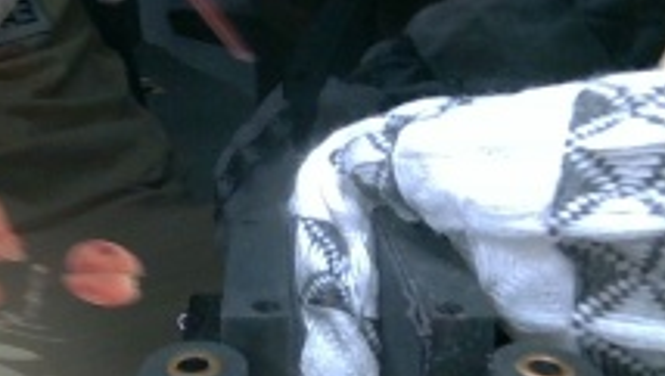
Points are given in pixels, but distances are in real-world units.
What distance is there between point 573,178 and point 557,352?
19 millimetres

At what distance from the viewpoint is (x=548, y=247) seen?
0.079 meters

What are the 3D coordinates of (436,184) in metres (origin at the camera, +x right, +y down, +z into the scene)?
(0.013, 0.000, 0.084)

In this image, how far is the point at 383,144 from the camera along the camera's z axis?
90 millimetres

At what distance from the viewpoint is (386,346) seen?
85 mm

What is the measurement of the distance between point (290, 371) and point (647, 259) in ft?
0.129

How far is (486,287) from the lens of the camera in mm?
84

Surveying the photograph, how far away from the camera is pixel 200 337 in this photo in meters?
0.083

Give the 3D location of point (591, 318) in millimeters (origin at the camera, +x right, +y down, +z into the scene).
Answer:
(29, 15, 78)

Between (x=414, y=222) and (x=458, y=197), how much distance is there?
0.034 ft

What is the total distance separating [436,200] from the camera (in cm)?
8.5

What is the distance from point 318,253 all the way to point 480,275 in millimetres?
21

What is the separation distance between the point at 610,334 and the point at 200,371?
0.149ft

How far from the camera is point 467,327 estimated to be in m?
0.073

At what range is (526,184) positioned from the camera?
0.259ft

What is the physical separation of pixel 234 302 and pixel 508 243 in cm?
3.3

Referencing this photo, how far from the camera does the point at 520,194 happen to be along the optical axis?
0.259 ft

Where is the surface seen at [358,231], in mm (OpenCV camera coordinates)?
(3, 6, 93)
